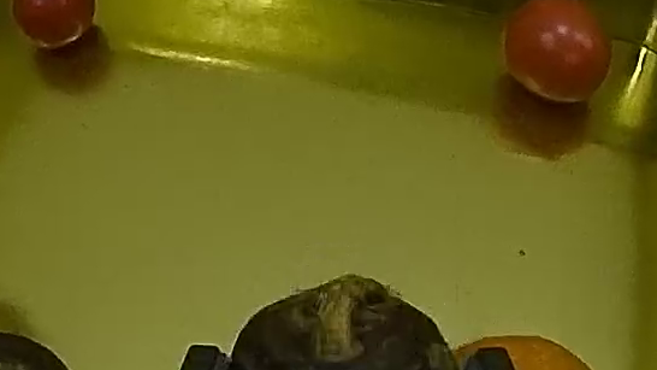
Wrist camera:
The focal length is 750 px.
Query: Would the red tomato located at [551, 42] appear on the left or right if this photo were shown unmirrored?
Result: right
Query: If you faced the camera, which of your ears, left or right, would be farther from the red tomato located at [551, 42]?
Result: right
